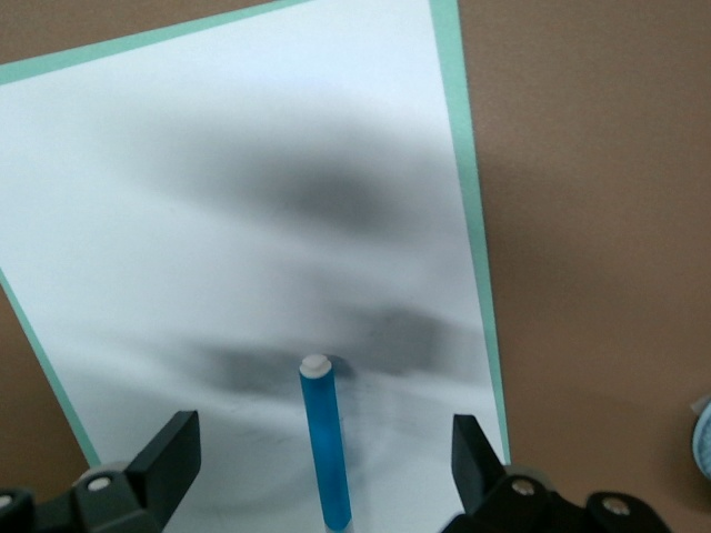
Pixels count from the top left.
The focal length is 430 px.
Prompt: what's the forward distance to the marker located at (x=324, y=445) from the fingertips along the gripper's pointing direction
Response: 0.043 m along the approach axis.

